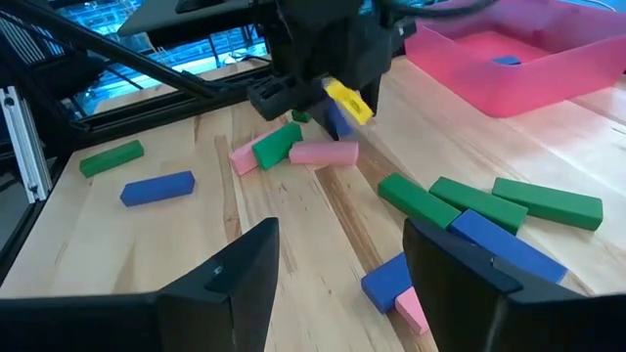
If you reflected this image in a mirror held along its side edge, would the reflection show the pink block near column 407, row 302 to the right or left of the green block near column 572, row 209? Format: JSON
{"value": "right"}
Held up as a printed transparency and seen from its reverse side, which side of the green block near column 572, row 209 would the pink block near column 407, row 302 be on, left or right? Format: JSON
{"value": "right"}
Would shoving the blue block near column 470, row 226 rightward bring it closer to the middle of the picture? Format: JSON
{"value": "no"}
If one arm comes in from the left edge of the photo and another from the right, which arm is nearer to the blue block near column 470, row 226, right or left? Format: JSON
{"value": "right"}
